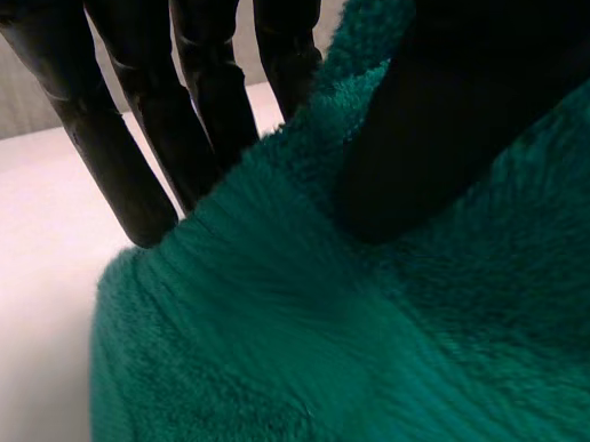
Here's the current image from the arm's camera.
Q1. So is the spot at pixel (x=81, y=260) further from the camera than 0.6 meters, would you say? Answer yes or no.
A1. No

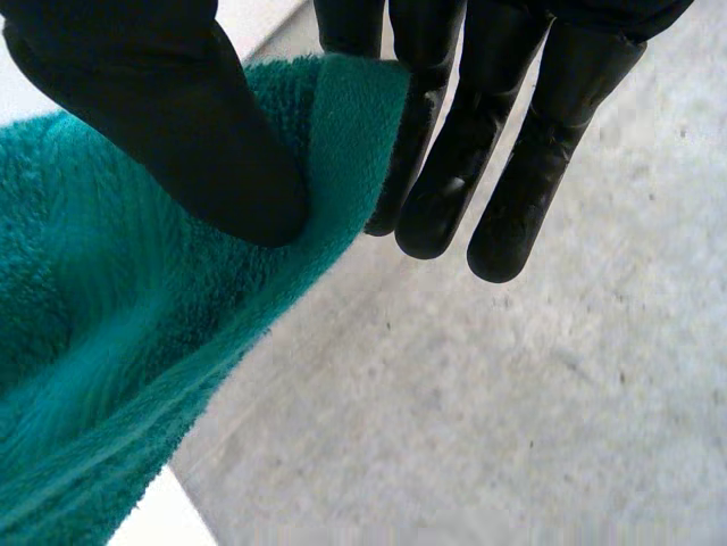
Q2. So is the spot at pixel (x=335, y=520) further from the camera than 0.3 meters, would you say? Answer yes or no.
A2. Yes

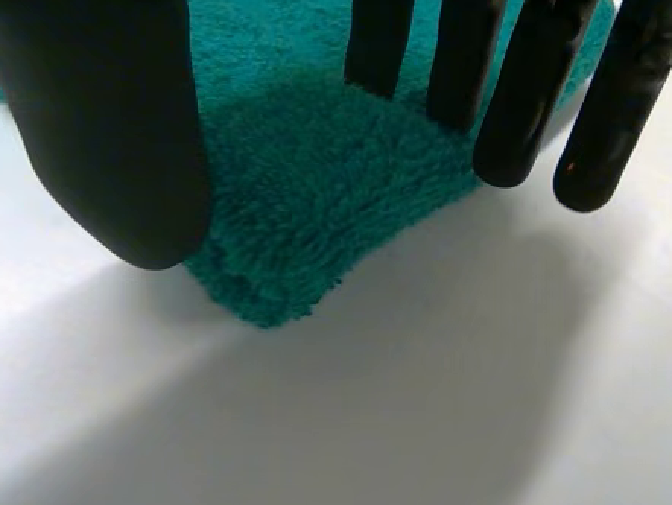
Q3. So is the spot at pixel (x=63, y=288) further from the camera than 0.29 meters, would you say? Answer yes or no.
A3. No

